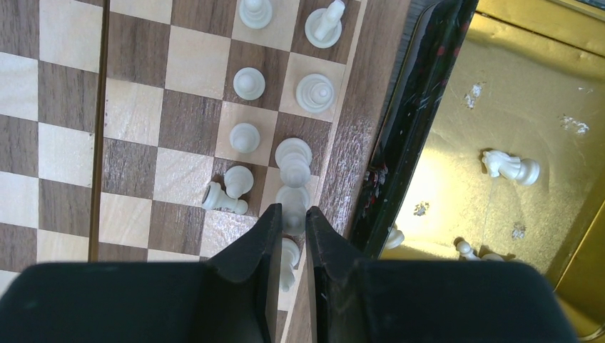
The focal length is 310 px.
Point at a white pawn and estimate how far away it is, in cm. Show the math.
Pixel: (292, 151)
Edges: (293, 138), (293, 187)
Size in pixels = 187 − 138 = 49 px
Physical size ≈ 2.6 cm
Depth = focal length × physical size / size in pixels = 310 × 2.6 / 49 = 16.4 cm
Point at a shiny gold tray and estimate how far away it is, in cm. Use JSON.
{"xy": [532, 56], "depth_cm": 18.5}
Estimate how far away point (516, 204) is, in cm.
21.1
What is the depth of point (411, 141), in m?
0.151
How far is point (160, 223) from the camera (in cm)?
17.5
